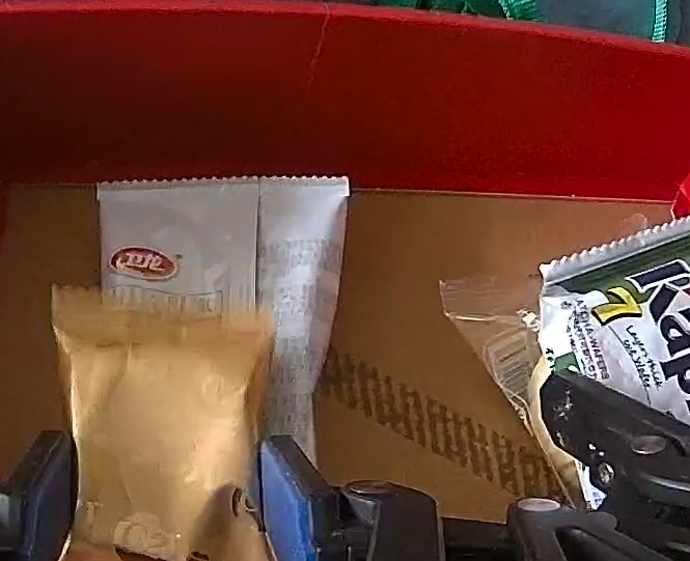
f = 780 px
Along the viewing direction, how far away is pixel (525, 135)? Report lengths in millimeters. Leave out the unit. 247
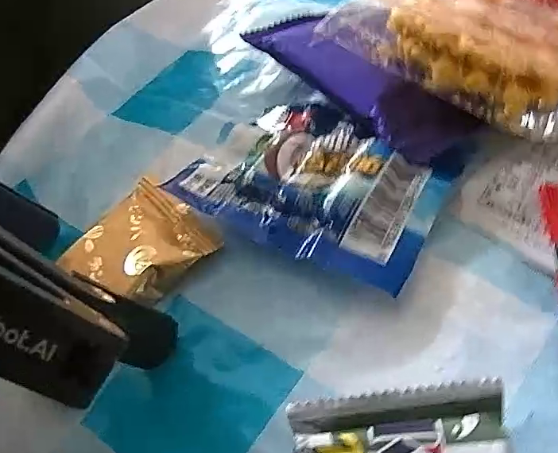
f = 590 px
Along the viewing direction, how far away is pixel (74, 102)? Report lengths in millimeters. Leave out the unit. 278
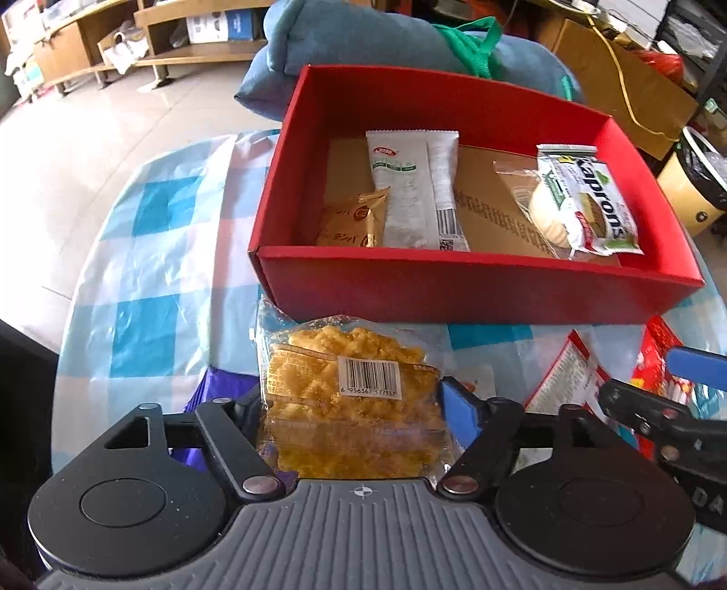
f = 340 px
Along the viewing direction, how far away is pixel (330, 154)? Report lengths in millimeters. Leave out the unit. 250
